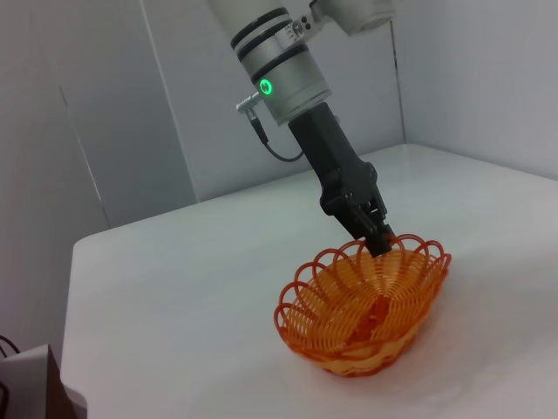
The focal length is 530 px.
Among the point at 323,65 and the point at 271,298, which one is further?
the point at 323,65

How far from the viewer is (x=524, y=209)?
2.000ft

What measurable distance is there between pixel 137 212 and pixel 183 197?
0.112 meters

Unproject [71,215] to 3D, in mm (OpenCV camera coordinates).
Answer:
(-482, 10, 1206)

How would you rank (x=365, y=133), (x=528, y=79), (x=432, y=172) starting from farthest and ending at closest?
1. (x=365, y=133)
2. (x=432, y=172)
3. (x=528, y=79)

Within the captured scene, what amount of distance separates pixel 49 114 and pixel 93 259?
52.2cm

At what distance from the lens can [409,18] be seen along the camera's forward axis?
875 millimetres

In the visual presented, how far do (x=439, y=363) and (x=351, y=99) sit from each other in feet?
2.066

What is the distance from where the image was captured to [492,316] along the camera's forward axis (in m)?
0.435

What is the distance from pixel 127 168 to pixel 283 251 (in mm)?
689

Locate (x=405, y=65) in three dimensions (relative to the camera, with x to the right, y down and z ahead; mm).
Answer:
(211, -252, 924)

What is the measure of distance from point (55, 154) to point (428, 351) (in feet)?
3.243

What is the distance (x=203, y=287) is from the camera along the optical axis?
0.591m

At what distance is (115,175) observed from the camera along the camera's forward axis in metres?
1.206

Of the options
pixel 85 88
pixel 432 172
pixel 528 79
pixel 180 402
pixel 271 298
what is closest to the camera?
pixel 180 402

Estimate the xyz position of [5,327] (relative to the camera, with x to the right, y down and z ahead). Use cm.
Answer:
(-64.5, 27.0, 123.3)

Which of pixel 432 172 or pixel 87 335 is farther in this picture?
pixel 432 172

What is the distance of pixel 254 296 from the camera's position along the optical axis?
54.8cm

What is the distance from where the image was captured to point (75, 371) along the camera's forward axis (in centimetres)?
48.4

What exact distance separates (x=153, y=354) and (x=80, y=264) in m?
0.309

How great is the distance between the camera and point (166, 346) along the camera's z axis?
0.492 metres

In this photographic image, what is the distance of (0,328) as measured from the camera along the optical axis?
1230 mm
